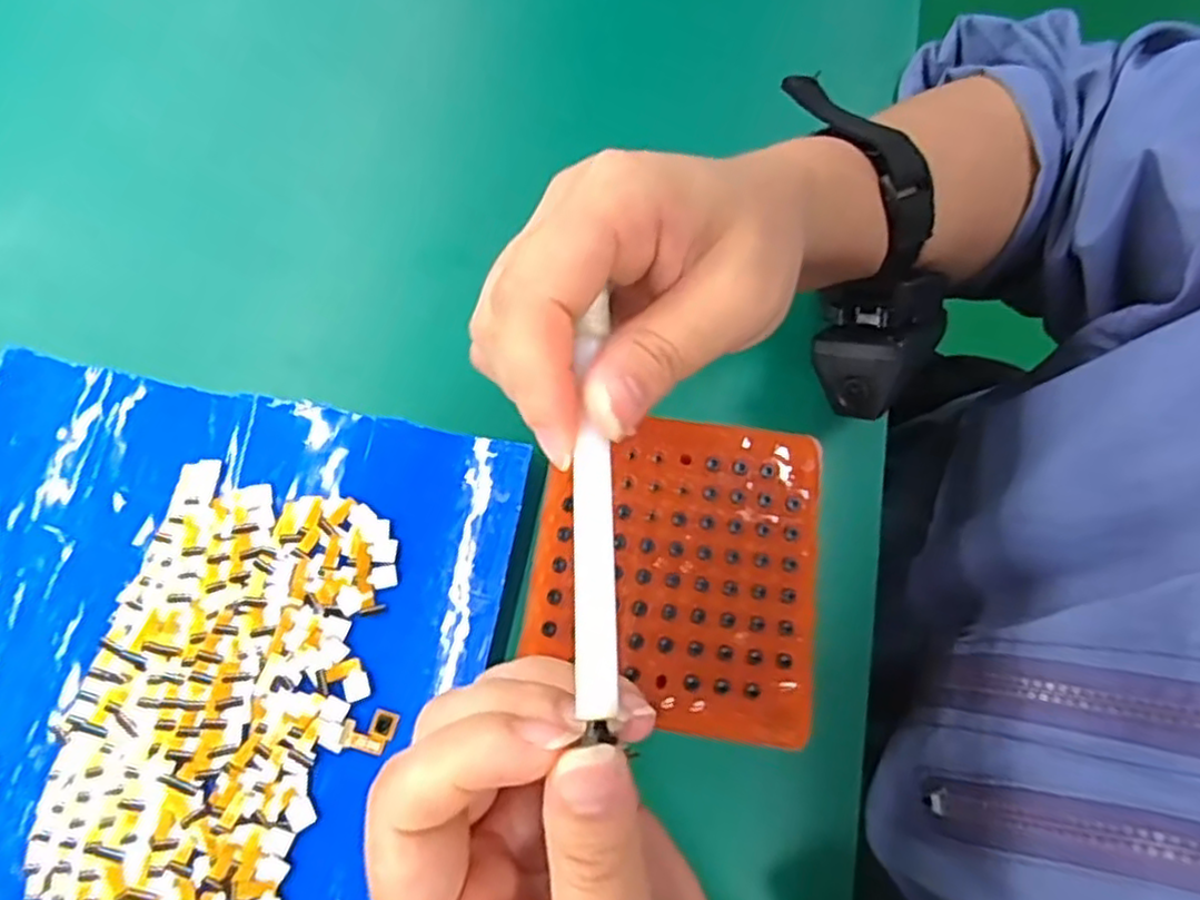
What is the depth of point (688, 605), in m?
0.220
